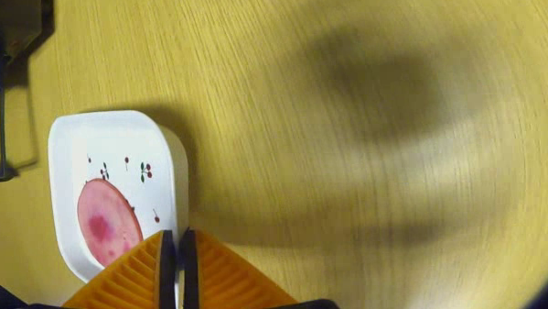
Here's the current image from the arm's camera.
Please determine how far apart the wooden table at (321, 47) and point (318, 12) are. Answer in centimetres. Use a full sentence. The direct distance between the wooden table at (321, 47) and point (318, 12) works out to 2.4 cm.
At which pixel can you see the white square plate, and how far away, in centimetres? (129, 143), 17.2 cm
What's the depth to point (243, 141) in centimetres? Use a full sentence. Point (243, 141) is at a depth of 16.9 cm.
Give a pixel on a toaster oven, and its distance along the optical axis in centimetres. This photo doesn't show any toaster oven.
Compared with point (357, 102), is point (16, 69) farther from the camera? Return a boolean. True
